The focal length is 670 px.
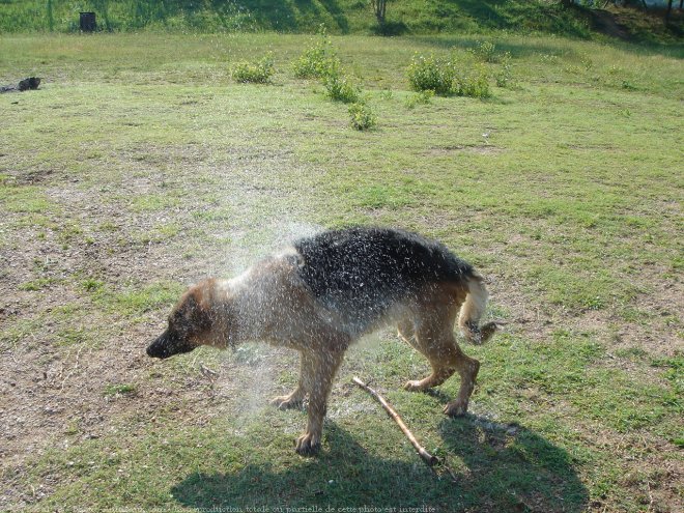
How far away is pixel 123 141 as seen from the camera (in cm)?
963

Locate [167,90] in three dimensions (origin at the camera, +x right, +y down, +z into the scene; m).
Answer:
(-3.51, -3.33, 13.53)

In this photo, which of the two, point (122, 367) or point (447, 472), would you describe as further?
point (122, 367)

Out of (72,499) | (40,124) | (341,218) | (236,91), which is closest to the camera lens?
(72,499)

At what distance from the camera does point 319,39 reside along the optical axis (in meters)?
21.8

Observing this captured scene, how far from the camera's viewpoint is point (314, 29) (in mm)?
25047

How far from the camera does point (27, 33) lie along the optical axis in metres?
22.0

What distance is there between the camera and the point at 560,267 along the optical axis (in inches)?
239

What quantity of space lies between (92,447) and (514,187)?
6.01 meters

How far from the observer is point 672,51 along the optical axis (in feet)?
78.5

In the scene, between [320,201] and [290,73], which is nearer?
[320,201]

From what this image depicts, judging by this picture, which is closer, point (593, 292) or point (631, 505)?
point (631, 505)

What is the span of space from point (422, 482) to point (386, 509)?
0.92 feet

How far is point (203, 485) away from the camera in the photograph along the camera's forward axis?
355cm

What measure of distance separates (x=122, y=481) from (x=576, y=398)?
2779mm

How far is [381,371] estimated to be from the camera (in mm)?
4574

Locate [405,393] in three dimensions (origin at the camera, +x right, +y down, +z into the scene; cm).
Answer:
(41, 89, 437)

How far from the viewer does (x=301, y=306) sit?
3.89 metres

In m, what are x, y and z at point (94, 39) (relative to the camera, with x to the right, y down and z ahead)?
(-7.60, -6.66, 20.70)

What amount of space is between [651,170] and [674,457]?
6341 mm

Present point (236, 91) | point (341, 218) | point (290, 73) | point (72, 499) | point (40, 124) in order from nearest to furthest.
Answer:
point (72, 499) → point (341, 218) → point (40, 124) → point (236, 91) → point (290, 73)

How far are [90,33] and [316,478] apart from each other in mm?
22033

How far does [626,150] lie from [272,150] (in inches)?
214
